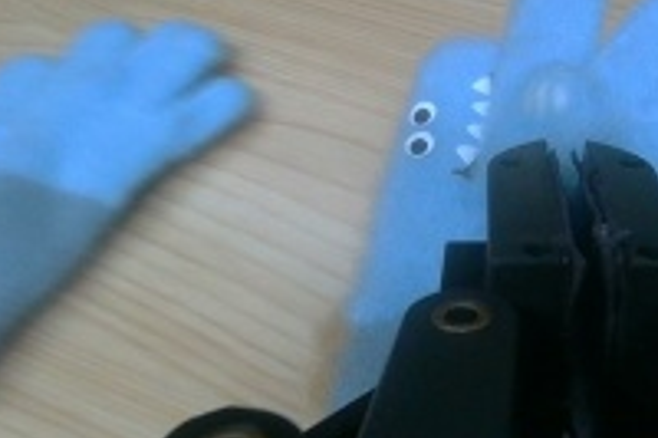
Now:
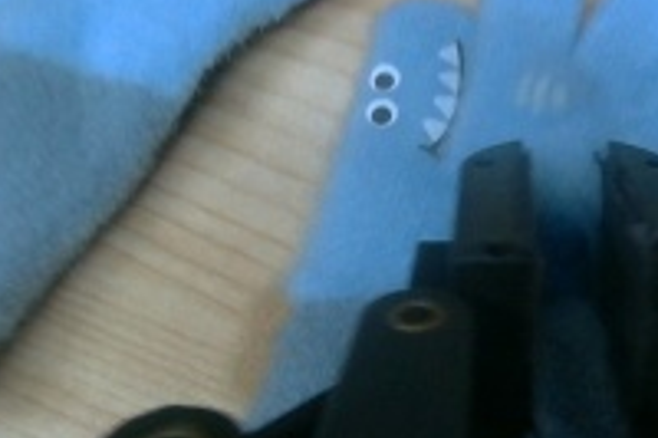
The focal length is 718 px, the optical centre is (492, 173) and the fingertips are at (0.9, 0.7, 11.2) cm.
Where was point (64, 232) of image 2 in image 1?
[30, 288]
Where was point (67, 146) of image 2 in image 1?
[38, 235]
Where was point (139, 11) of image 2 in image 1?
[93, 150]
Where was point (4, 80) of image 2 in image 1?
[1, 191]
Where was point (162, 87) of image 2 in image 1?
[104, 199]
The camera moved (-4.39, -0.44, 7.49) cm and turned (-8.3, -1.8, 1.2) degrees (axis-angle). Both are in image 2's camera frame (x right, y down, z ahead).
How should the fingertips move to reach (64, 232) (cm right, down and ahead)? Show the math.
In image 1: (30, 288)
Lens distortion: small
With the camera's turn undone = (30, 288) rotated by (8.3, 1.8, -1.2) degrees = (68, 191)
Disparity in y = 191 - 232 = -41 px
Pixels from centre = 191 - 173 = 18 px
Depth = (focal length * move down - pixels from centre * move ahead) / disparity = (718 * (-0.44) - 18 * 7.49) / (-41) = (-315.92 - 134.82) / (-41) = -450.74 / (-41) = 11.0 cm
Right of the camera = (x - centre x) * depth / focal length = (64 - 492) * 11.0 / 718 = -6.6 cm
Down from the camera = (y - centre y) * depth / focal length = (232 - 173) * 11.0 / 718 = 0.9 cm
Offset = (right, down, depth) - fingertips = (-6.6, 0.9, 11.0) - (0.9, 0.7, 11.2) = (-7.5, 0.2, -0.2) cm
Would the fingertips close on that exact spot? no
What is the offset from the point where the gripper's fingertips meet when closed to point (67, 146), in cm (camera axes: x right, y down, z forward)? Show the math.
In image 1: (38, 235)
Lens distortion: small
With the camera's turn undone = (38, 235) rotated by (8.3, 1.8, -1.2) degrees = (71, 140)
Disparity in y = 140 - 146 = -6 px, too small to triangulate
Depth by eye ~ 12.2 cm
Right of the camera = (x - centre x) * depth / focal length = (67 - 492) * 12.2 / 718 = -7.2 cm
Down from the camera = (y - centre y) * depth / focal length = (146 - 173) * 12.2 / 718 = -0.5 cm
Offset = (right, down, depth) - fingertips = (-7.2, -0.5, 12.2) - (0.9, 0.7, 11.2) = (-8.1, -1.2, 1.0) cm
Would the fingertips close on that exact spot? no
